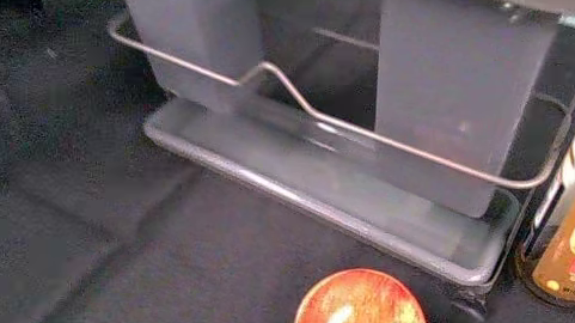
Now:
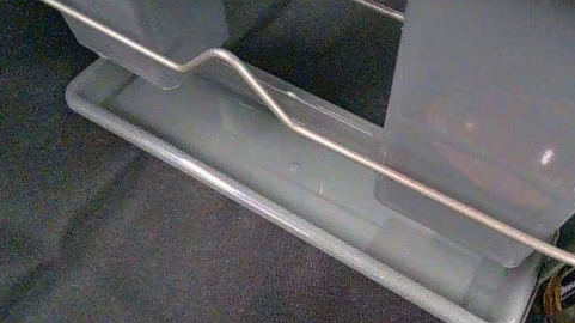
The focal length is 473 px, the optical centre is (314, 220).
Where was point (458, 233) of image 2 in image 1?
[436, 194]
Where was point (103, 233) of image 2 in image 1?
[169, 222]
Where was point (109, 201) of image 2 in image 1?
[173, 200]
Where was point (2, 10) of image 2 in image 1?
[95, 76]
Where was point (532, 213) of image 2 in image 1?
[480, 160]
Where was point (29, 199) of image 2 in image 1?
[113, 200]
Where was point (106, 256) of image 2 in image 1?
[171, 238]
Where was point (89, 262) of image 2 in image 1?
[158, 242]
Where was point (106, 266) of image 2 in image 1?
[171, 244]
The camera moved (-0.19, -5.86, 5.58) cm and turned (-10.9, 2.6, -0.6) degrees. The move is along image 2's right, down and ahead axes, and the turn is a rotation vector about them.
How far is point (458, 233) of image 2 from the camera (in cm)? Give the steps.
Match in image 1: (436, 194)
Lens distortion: small
Corrected for the turn = (436, 194) rotated by (10.9, -2.6, 0.6) degrees = (417, 104)
Shift in y = 104 − 233 = -129 px
Pixels from centre = 104 − 220 = -116 px
Depth = (focal length × move down − pixels from centre × move ahead) / shift = (473 × (-5.86) − (-116) × 5.58) / (-129) = (-2771.78 − (-647.28)) / (-129) = -2124.5 / (-129) = 16.5 cm
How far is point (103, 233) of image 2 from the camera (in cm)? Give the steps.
Match in image 1: (169, 222)
Lens distortion: small
Corrected for the turn = (169, 222) rotated by (10.9, -2.6, 0.6) degrees = (143, 129)
Shift in y = 129 − 233 = -104 px
Pixels from centre = 129 − 220 = -91 px
Depth = (focal length × move down − pixels from centre × move ahead) / shift = (473 × (-5.86) − (-91) × 5.58) / (-104) = (-2771.78 − (-507.78)) / (-104) = -2264 / (-104) = 21.8 cm
